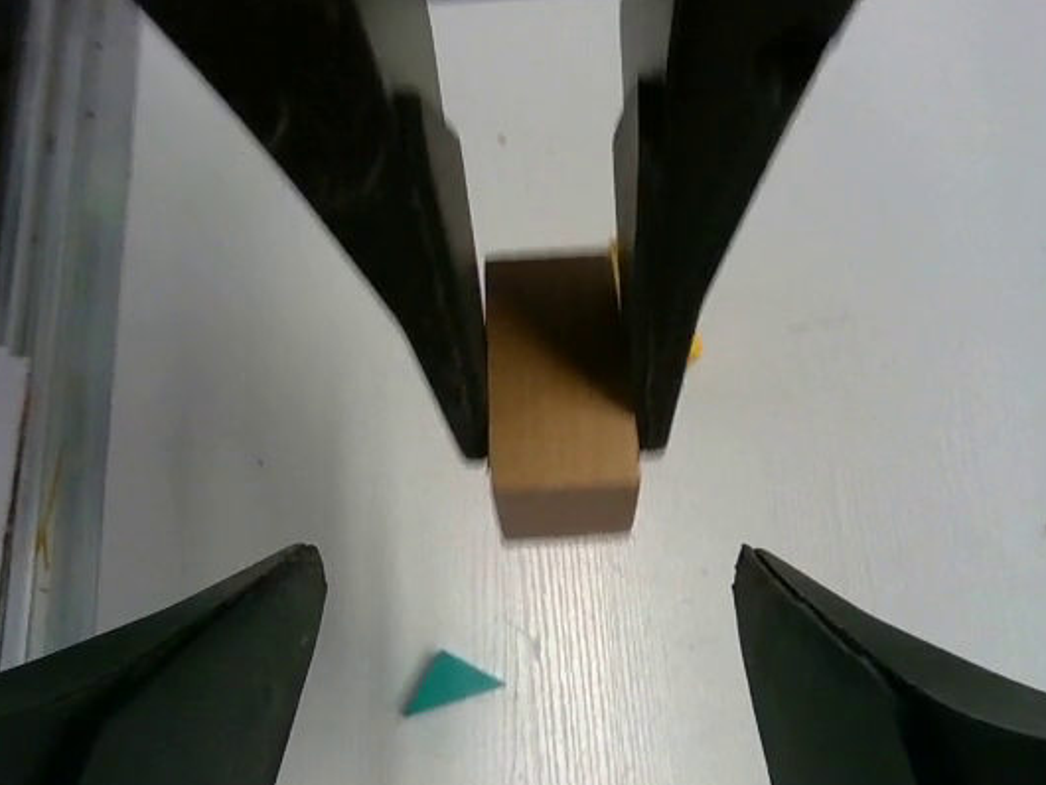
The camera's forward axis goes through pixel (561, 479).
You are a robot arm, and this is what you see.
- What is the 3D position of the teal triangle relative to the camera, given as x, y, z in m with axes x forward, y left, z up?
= 0.362, 0.053, -0.094
